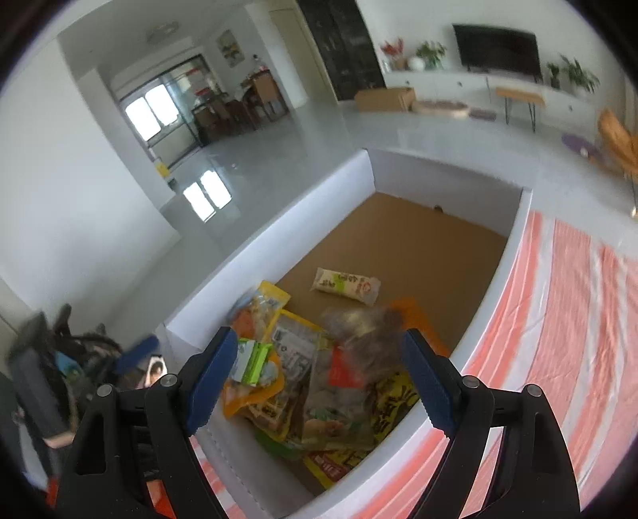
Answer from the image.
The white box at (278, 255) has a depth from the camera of 0.39 m.
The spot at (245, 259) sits 0.35 m from the camera.
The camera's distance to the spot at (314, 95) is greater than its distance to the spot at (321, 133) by 1.06 m.
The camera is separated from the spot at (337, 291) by 0.35 m.
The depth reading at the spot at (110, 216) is 1.45 m.
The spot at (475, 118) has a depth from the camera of 1.70 m.
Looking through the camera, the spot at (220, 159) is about 3.20 m away.
